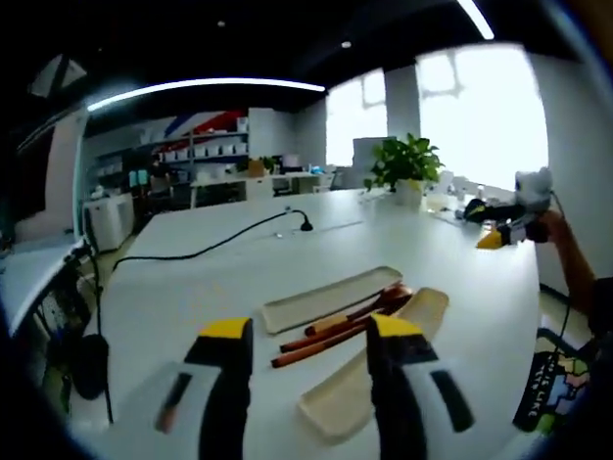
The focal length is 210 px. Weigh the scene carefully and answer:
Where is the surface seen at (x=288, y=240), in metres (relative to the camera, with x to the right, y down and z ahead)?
(-0.045, 0.026, 0.512)

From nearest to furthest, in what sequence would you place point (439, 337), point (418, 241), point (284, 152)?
1. point (439, 337)
2. point (418, 241)
3. point (284, 152)

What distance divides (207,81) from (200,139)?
1610 mm

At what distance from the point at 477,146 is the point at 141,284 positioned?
2.772m

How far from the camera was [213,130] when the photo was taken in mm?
3969

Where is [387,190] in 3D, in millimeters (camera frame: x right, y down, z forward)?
(591, -290, 1404)

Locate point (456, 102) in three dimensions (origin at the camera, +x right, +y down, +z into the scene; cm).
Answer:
(177.1, -151.3, 157.5)

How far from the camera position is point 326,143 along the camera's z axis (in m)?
3.976

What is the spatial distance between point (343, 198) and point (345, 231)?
539 mm

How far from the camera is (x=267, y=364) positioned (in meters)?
0.177

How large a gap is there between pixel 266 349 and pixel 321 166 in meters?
4.329

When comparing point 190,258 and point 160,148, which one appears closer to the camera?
point 190,258

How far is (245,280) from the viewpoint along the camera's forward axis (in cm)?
33.6

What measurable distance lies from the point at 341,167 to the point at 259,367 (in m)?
3.105

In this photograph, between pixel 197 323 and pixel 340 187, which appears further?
pixel 340 187

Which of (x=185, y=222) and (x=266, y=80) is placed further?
(x=266, y=80)

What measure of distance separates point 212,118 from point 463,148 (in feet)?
16.100

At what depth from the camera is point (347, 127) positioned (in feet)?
11.127

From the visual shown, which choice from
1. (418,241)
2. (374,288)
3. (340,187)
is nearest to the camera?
(374,288)

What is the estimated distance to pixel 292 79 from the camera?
3.018 m

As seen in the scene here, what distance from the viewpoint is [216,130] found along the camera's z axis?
4044 millimetres

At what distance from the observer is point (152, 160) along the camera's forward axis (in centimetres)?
261.1

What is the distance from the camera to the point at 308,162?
15.137 ft
